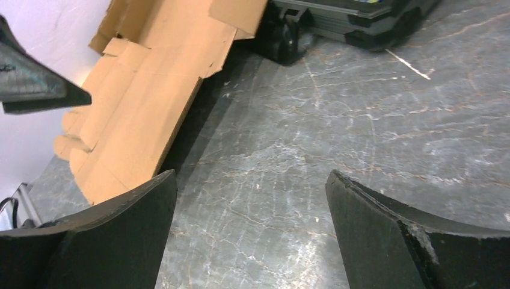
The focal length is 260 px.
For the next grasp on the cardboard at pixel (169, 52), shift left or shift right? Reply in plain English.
Looks like left.
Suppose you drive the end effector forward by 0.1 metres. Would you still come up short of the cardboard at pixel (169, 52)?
yes
